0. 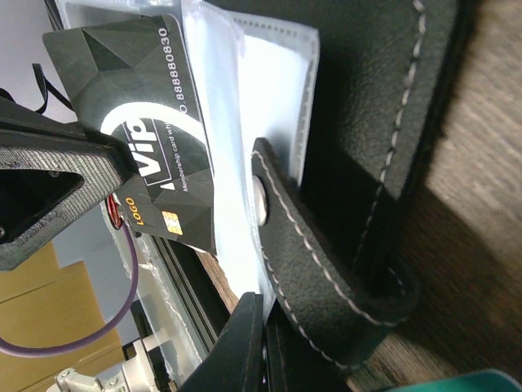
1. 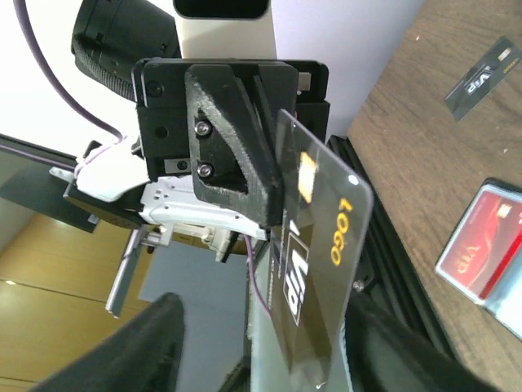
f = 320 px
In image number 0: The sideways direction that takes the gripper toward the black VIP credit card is left.
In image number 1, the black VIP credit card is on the right.
